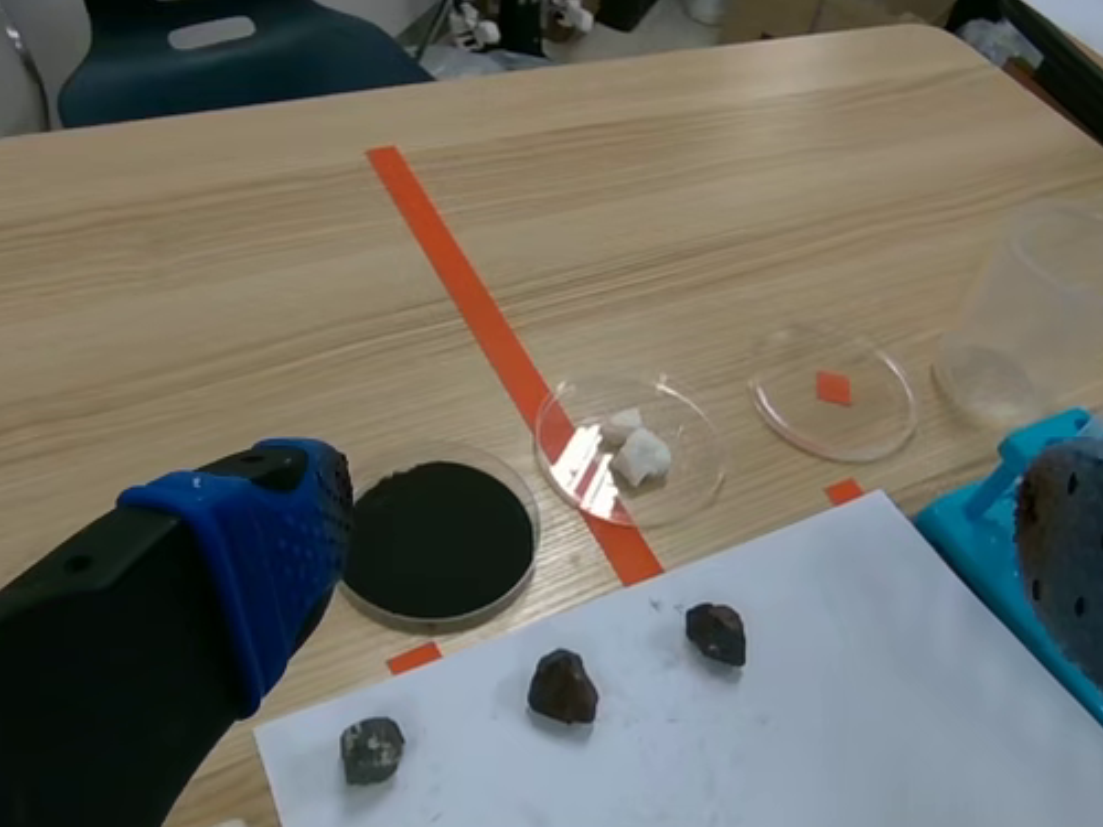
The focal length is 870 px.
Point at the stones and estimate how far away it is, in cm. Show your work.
Position in the image: (563, 691)
Opposite edges: (557, 722), (574, 654)
Size in pixels = √((574 − 557)² + (722 − 654)²) = 70 px
Real size ≈ 2.6 cm
Depth = focal length × real size ÷ size in pixels = 870 × 2.6 ÷ 70 = 32.3 cm
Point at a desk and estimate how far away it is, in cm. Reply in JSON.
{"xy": [166, 274], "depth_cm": 43.5}
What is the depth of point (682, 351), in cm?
46.3
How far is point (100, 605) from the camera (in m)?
0.07
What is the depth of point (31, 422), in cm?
37.0
